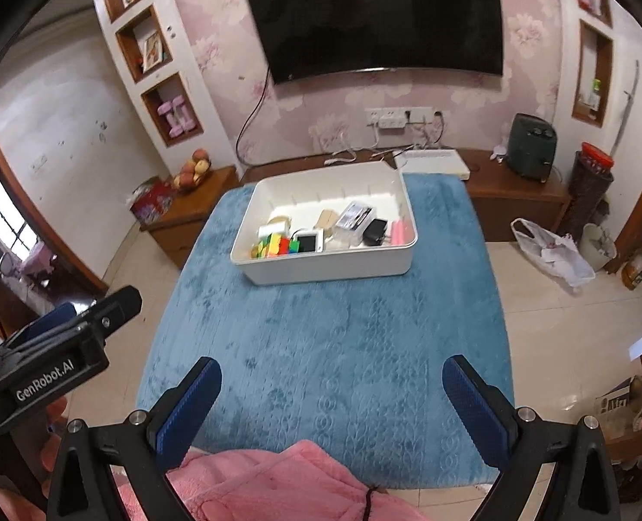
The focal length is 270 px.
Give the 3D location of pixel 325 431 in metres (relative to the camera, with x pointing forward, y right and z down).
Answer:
(0.314, 0.004, 0.235)

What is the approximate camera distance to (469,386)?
3.05 inches

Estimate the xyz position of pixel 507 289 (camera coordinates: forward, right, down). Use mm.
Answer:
(1045, 889, 123)

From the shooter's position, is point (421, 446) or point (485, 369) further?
point (485, 369)

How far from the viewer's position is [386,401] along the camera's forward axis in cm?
32.4

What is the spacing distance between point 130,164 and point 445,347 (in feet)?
9.161

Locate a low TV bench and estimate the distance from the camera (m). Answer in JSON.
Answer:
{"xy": [515, 188], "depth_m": 0.955}

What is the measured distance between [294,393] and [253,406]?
71mm

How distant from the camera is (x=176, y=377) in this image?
0.411m

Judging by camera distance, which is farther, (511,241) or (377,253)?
(511,241)

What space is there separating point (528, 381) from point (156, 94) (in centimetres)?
228.4

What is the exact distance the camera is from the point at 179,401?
7.1cm

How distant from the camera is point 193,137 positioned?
1.218 meters

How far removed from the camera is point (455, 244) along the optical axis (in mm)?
464

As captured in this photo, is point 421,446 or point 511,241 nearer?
point 421,446

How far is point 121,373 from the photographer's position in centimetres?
120.9

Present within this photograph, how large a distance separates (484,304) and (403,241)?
0.599 feet

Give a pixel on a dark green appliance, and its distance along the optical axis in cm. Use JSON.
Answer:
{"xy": [532, 147], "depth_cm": 84.8}

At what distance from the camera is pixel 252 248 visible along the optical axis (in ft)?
1.755
